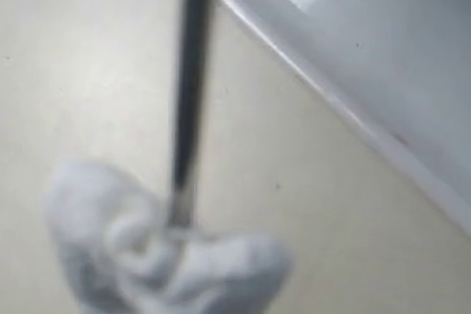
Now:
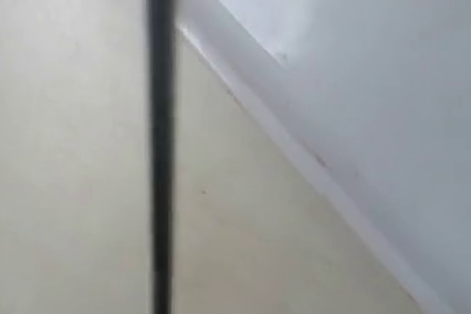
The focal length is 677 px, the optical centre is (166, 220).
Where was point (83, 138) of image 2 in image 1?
[152, 144]
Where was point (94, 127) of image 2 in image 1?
[163, 132]
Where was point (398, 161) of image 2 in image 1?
out of view
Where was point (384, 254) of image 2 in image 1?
out of view
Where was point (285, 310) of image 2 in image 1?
[371, 301]
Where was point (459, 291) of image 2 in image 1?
out of view
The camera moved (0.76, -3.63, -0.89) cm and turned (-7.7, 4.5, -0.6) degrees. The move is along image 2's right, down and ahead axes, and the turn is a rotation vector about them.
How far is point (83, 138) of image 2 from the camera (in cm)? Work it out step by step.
In image 1: (152, 144)
Lens distortion: small
With the camera's turn undone = (152, 144) rotated by (7.7, -4.5, 0.6) degrees = (99, 49)
Parallax in y = 49 - 138 = -89 px
Pixels from centre = 49 - 220 = -171 px
Depth = (focal length * move down - pixels from centre * move ahead) / parallax = (677 * (-3.63) - (-171) * (-0.89)) / (-89) = (-2457.51 - 152.19) / (-89) = -2609.7 / (-89) = 29.3 cm
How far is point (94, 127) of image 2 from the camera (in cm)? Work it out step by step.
In image 1: (163, 132)
Lens distortion: small
With the camera's turn undone = (163, 132) rotated by (7.7, -4.5, 0.6) degrees = (110, 36)
Parallax in y = 36 - 127 = -91 px
Pixels from centre = 36 - 220 = -184 px
Depth = (focal length * move down - pixels from centre * move ahead) / parallax = (677 * (-3.63) - (-184) * (-0.89)) / (-91) = (-2457.51 - 163.76) / (-91) = -2621.27 / (-91) = 28.8 cm
